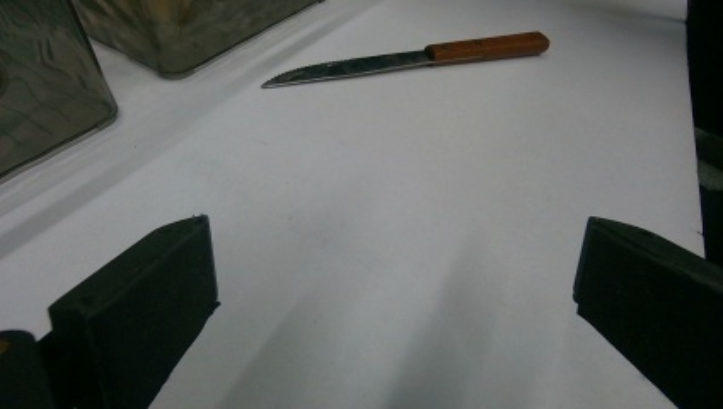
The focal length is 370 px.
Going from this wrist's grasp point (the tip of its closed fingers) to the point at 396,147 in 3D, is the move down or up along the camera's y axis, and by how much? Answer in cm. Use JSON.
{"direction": "up", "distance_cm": 3.7}

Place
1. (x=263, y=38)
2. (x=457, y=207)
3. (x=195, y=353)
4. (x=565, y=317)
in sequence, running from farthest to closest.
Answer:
(x=263, y=38) > (x=457, y=207) > (x=565, y=317) > (x=195, y=353)

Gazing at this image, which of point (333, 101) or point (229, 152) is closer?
point (229, 152)

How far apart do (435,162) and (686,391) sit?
0.444 feet

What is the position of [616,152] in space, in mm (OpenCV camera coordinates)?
(148, -30, 213)

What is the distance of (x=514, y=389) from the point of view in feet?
0.404

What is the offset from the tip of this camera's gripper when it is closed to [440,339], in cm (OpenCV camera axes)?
(1.8, 4.0, 1.7)

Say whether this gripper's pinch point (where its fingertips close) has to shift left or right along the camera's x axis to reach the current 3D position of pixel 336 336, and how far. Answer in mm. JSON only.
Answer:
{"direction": "left", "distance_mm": 18}

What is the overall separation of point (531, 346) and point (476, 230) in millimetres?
51

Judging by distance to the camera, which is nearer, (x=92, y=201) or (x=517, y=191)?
(x=92, y=201)

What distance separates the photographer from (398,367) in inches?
4.82

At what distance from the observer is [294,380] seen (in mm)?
115

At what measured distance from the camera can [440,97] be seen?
0.221m

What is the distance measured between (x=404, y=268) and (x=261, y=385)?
0.215 ft

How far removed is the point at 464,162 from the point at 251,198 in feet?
0.347

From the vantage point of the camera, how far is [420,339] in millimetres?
129

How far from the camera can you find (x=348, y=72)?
21.9 cm

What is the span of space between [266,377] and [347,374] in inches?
0.99

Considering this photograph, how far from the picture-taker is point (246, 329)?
0.403 feet

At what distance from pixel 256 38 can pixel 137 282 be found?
0.209m

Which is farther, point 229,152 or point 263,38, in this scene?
point 263,38

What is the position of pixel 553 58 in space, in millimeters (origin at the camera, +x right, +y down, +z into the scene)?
(143, -109, 274)

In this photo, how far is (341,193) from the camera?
165 millimetres

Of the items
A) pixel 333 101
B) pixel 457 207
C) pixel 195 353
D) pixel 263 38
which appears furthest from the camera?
pixel 263 38

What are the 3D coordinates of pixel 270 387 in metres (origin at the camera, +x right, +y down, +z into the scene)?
(-0.028, 0.056, 0.113)

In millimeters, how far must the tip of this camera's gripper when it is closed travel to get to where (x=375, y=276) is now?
35

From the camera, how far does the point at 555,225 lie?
171 mm
